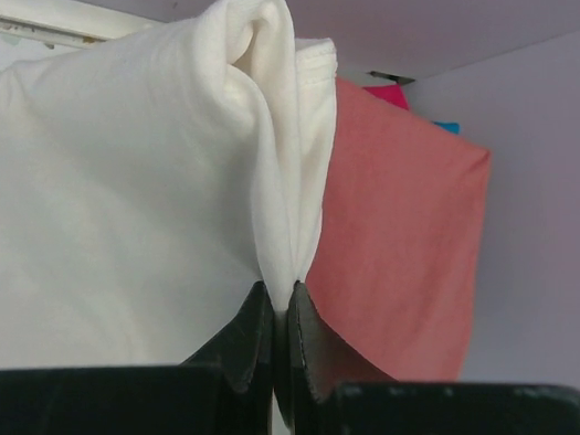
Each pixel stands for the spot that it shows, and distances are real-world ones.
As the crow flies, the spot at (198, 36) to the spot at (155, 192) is 6 centimeters.
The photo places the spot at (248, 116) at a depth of 13 centimeters.
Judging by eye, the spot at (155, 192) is 17 centimeters from the camera.
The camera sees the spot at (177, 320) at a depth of 19 centimeters.
